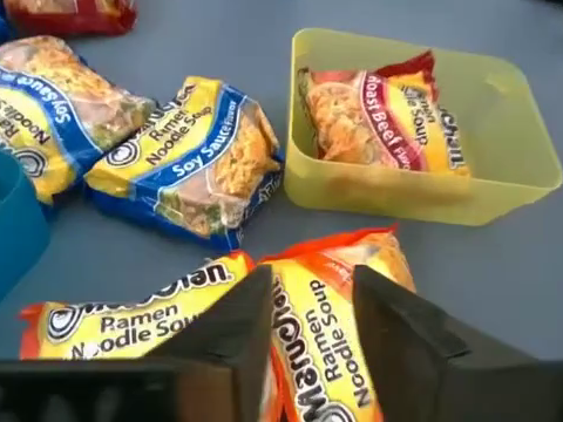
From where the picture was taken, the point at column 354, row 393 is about 7.2 in away.
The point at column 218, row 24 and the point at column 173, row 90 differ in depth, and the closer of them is the point at column 173, row 90.
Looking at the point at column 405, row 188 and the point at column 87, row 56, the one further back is the point at column 87, row 56.
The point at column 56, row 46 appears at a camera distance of 10.8 in.
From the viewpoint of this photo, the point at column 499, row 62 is 12.1 in away.
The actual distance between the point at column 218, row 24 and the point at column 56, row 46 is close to 5.9 in.
